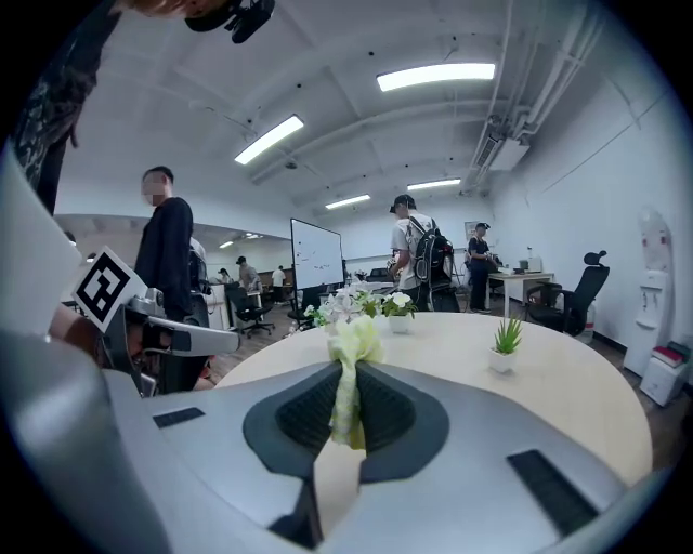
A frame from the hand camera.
[INFO] estimated depth of the spot at (426, 149) (m): 2.76
[INFO] spatial distance the spot at (455, 150) to the spot at (482, 155) (m): 0.68
[INFO] the spot at (209, 250) ↔ the spot at (340, 155) distance (m): 3.88
[INFO] farther one between the spot at (482, 155) and the spot at (479, 185): spot at (479, 185)
[INFO] camera depth of the spot at (455, 150) (m): 2.63
